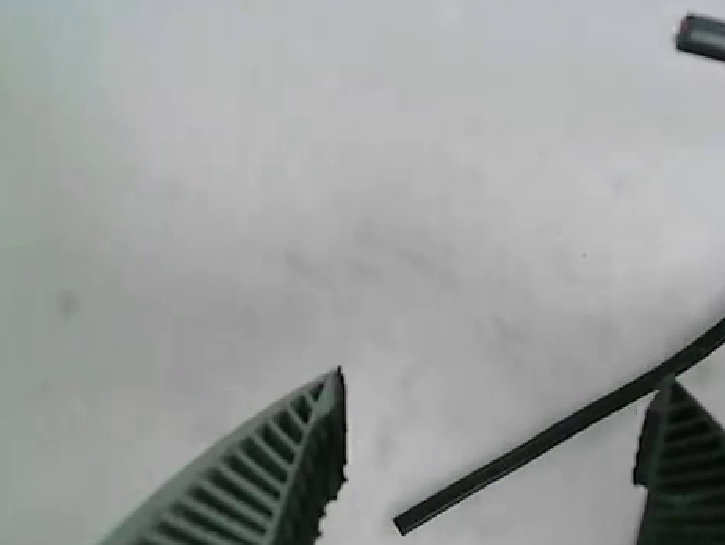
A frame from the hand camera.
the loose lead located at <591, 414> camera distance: 20 cm
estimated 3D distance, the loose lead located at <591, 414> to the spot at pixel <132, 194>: 15 cm
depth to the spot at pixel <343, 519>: 20 cm
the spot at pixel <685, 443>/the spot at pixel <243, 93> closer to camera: The spot at pixel <685, 443>
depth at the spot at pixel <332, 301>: 21 cm
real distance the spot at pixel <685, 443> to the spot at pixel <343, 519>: 11 cm
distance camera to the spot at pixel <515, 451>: 20 cm
